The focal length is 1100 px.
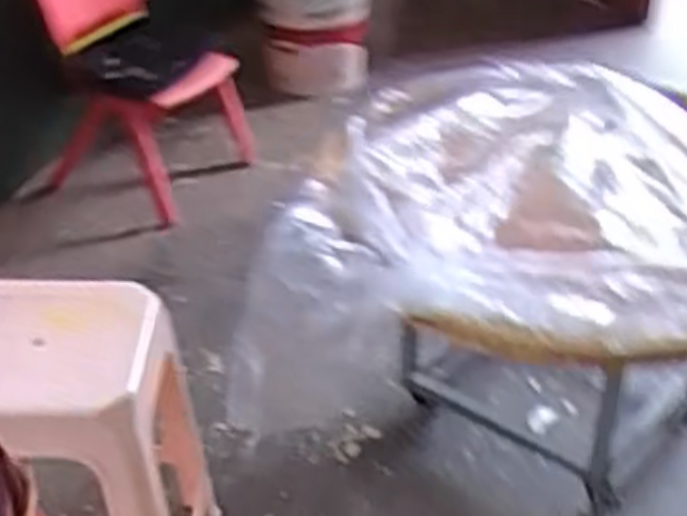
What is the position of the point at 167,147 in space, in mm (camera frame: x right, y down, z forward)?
(-463, -288, 2938)

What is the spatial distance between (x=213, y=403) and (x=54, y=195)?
972mm

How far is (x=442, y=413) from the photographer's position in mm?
1822

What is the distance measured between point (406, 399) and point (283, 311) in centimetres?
40.1

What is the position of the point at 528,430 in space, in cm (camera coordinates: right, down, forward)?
(29.8, 27.7, 174.5)

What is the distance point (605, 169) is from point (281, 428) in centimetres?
69.1

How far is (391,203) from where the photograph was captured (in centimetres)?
166.5

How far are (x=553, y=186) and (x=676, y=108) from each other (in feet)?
1.080

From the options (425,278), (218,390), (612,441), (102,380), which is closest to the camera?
(102,380)

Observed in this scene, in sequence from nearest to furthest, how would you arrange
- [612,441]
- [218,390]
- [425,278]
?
1. [425,278]
2. [612,441]
3. [218,390]

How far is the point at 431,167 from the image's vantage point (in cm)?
170.9

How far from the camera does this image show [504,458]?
5.674 feet

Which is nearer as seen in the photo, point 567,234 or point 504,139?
point 567,234

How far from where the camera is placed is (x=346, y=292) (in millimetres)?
1442

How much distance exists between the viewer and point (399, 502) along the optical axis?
170.0 centimetres

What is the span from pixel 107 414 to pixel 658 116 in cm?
106.2

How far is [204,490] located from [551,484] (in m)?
0.538

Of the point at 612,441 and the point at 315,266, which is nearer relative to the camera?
the point at 315,266

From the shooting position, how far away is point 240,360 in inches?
75.23

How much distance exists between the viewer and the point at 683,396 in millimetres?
1747

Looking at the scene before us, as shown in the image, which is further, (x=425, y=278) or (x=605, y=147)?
(x=605, y=147)

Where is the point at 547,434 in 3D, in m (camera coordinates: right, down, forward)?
(0.327, 0.284, 1.738)

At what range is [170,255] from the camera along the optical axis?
8.127 ft
